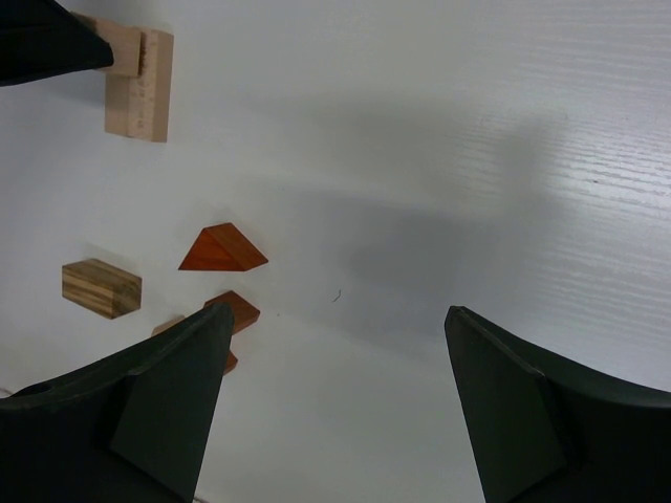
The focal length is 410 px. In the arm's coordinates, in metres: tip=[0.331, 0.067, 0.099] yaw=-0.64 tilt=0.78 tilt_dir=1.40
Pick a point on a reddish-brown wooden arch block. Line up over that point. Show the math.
Reddish-brown wooden arch block: pixel (222, 248)
Spot straight below the gripper: (412, 262)
Gap right in the image ≈ -0.119 m
Gap up in the image ≈ 0.005 m
Image right, in the arm's axes = (cos(yaw), sin(yaw)) = (cos(-0.64), sin(-0.64)) = (0.802, -0.597)
Image up, in the arm's axes = (-sin(yaw), cos(yaw)) = (0.597, 0.802)
Move = gap right × image right + gap up × image up = -0.119 × (0.802, -0.597) + 0.005 × (0.597, 0.802) = (-0.092, 0.075) m
Target = tip + move = (0.331, 0.067) + (-0.092, 0.075) = (0.239, 0.142) m
Distance to move = √((-0.092)² + 0.075²) = 0.119 m
Already lined up (within 0.02 m)? 0.119 ≥ 0.02, so no
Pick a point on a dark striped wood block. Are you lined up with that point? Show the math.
Dark striped wood block: pixel (96, 285)
Spot straight below the gripper: (412, 262)
Gap right in the image ≈ -0.249 m
Gap up in the image ≈ -0.033 m
Image right, in the arm's axes = (cos(yaw), sin(yaw)) = (cos(-0.64), sin(-0.64)) = (0.802, -0.597)
Image up, in the arm's axes = (-sin(yaw), cos(yaw)) = (0.597, 0.802)
Move = gap right × image right + gap up × image up = -0.249 × (0.802, -0.597) + (-0.033) × (0.597, 0.802) = (-0.219, 0.122) m
Target = tip + move = (0.331, 0.067) + (-0.219, 0.122) = (0.112, 0.189) m
Distance to move = √((-0.219)² + 0.122²) = 0.251 m
Lined up (within 0.02 m)? 0.251 ≥ 0.02, so no
